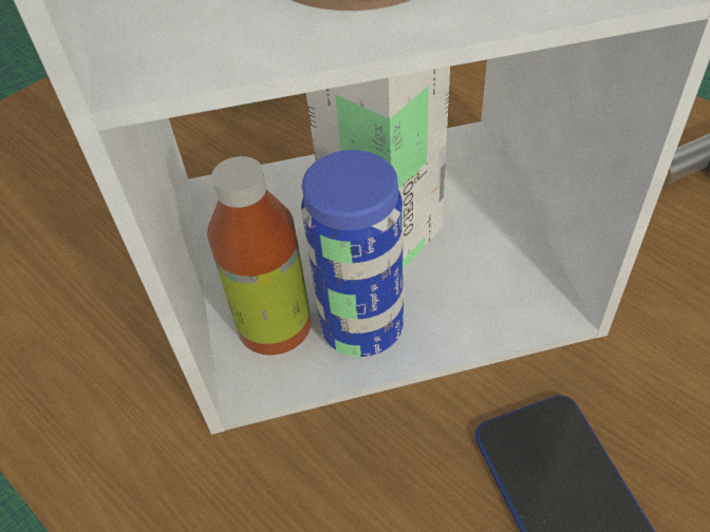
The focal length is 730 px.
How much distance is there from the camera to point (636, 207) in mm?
431

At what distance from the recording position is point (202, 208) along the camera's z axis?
0.628 metres

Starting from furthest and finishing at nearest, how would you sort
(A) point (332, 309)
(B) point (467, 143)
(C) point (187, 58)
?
1. (B) point (467, 143)
2. (A) point (332, 309)
3. (C) point (187, 58)

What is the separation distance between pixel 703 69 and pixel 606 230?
14.4 cm

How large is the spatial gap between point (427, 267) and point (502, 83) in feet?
0.565

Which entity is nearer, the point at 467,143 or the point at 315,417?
the point at 315,417

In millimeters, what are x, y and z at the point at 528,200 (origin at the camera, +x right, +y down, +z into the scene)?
(146, -56, 605)

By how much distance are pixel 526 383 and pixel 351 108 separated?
227 millimetres

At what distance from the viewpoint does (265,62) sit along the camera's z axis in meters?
0.310

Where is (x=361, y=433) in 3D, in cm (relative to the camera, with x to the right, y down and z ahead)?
(0.5, 11.4, 49.4)

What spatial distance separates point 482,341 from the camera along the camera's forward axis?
52.5cm

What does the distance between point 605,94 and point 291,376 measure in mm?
281

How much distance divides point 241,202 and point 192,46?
0.397 ft

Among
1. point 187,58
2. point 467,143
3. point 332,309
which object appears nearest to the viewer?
point 187,58

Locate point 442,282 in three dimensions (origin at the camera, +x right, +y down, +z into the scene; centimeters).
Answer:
(6.8, 1.3, 56.2)

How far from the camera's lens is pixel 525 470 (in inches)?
18.14

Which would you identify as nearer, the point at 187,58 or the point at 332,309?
the point at 187,58

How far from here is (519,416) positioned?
0.485 meters

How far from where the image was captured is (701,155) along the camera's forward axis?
616 millimetres

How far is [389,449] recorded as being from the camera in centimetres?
48.5

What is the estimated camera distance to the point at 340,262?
43.7 cm

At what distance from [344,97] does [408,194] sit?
0.298 feet
